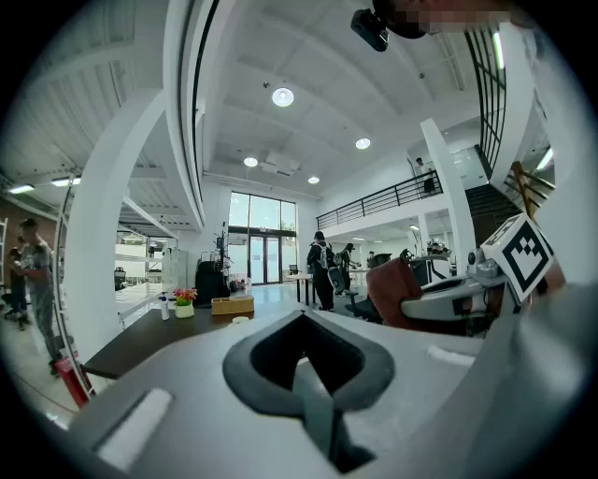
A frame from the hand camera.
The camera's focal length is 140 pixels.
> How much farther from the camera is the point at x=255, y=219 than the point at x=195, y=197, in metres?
Approx. 3.65 meters.
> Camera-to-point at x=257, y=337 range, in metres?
Approx. 0.07 meters.
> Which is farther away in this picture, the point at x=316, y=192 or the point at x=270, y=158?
The point at x=316, y=192.
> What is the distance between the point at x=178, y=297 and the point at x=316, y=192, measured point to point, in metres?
Approx. 7.89 meters.
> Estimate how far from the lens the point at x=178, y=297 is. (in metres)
Approx. 0.73 meters.
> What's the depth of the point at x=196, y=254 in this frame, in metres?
Approx. 4.79 meters.
